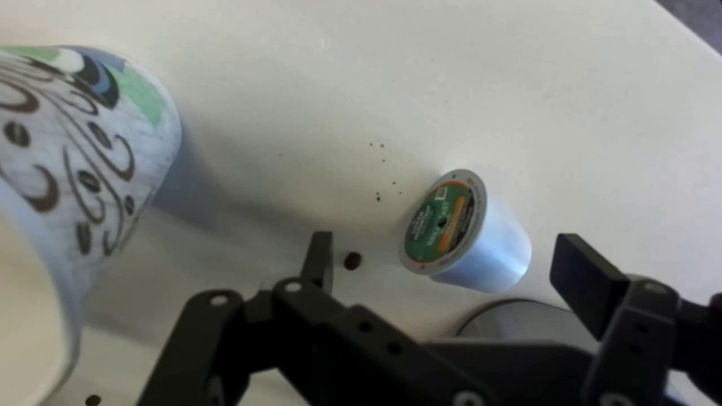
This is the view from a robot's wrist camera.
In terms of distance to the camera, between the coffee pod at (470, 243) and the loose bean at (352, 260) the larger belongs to the loose bean.
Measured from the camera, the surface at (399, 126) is nineteen centimetres away.
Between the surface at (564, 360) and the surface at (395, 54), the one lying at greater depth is the surface at (395, 54).
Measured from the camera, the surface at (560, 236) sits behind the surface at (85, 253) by six centimetres.
